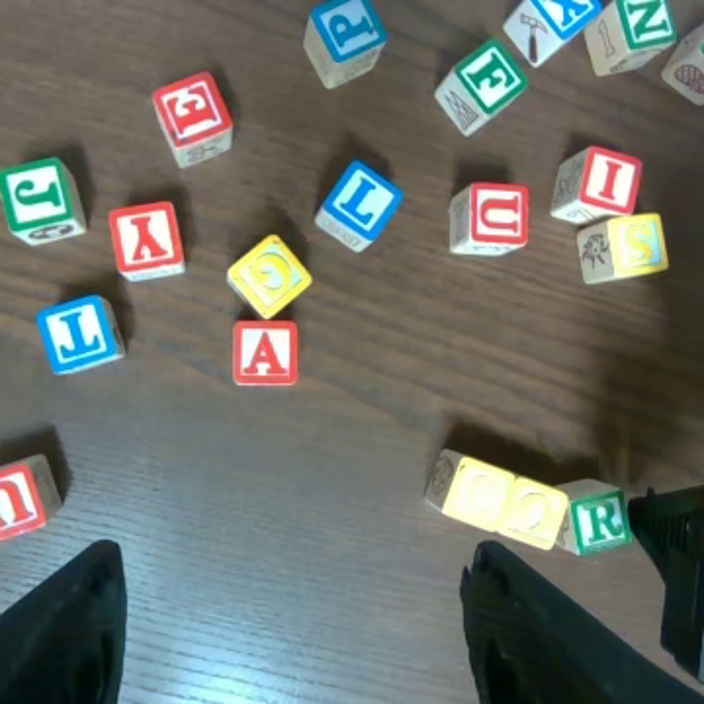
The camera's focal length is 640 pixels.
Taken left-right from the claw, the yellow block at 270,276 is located 0.9 centimetres left.
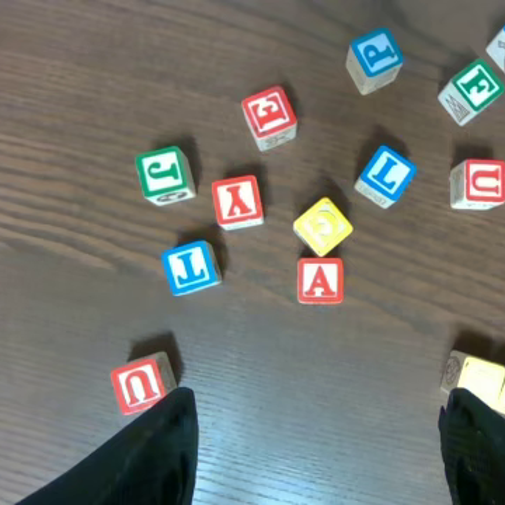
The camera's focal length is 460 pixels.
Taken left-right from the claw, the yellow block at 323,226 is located 0.5 centimetres right.
